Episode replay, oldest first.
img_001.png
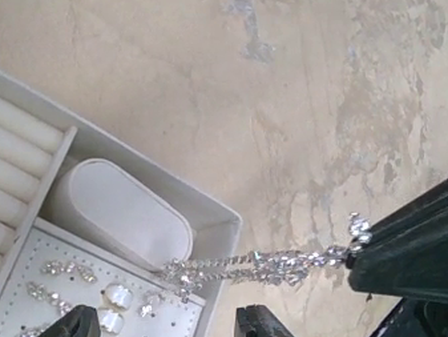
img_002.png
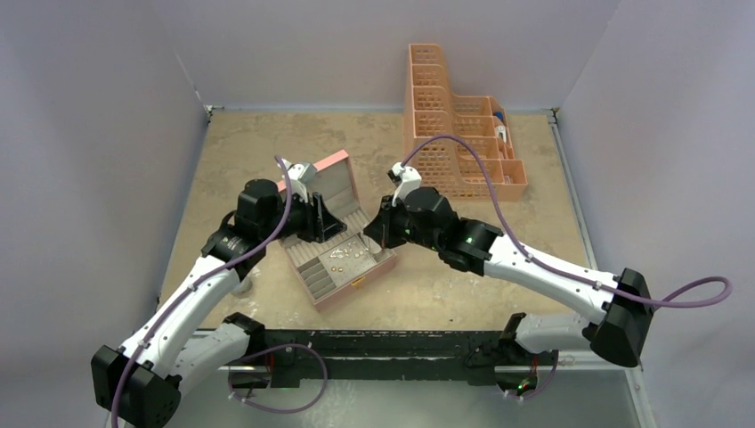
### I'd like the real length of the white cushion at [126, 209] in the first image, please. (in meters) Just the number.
0.068

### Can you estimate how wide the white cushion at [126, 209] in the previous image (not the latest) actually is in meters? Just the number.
0.035

